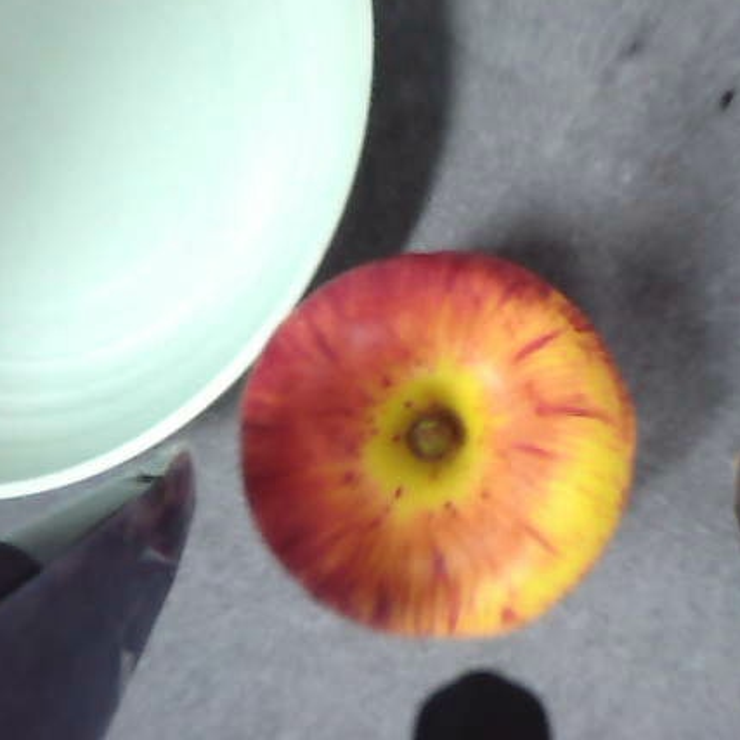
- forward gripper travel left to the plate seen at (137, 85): 3.8 inches.
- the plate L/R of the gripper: Left.
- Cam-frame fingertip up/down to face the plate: Up.
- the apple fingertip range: 0.5 inches.
